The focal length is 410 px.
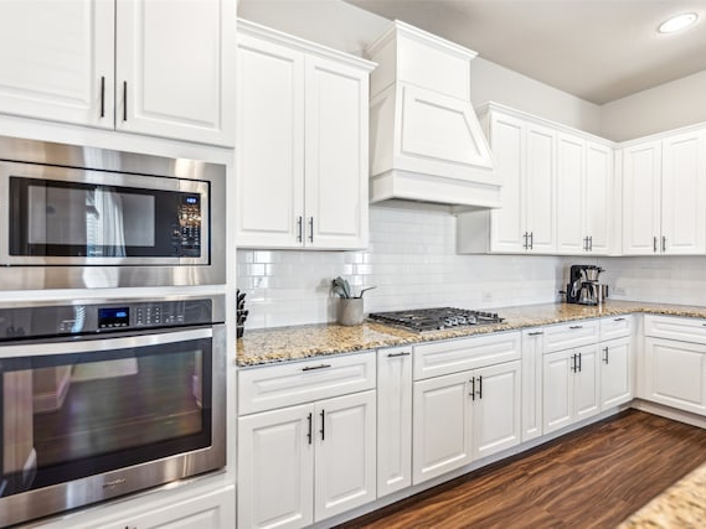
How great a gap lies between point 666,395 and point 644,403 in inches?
10.6

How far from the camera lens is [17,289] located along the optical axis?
129 centimetres

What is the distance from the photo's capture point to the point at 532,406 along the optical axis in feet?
9.35

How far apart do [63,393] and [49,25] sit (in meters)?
1.24

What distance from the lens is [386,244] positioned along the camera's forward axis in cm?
293

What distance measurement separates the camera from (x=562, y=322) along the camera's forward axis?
3010 mm

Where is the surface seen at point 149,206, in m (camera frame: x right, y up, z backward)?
(-0.77, 0.22, -1.52)

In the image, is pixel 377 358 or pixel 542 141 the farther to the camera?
pixel 542 141

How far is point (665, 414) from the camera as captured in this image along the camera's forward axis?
361 cm

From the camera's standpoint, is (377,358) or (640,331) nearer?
(377,358)

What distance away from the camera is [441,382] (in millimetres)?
2339

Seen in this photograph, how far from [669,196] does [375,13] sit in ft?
9.80

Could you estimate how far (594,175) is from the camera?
3827mm

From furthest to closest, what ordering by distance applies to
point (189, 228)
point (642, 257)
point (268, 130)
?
point (642, 257) → point (268, 130) → point (189, 228)

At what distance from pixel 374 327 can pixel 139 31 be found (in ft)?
6.03

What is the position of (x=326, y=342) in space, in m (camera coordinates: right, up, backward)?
(-0.13, -0.39, -2.06)

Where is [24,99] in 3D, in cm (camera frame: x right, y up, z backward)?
(-108, 54, -131)

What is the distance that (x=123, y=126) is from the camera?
147 cm

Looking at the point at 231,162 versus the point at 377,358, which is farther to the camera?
the point at 377,358

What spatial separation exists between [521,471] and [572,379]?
865 mm

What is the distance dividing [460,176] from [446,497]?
1.94 metres

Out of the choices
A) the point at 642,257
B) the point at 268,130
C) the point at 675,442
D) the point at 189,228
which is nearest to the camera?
the point at 189,228

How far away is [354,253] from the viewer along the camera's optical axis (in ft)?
9.13
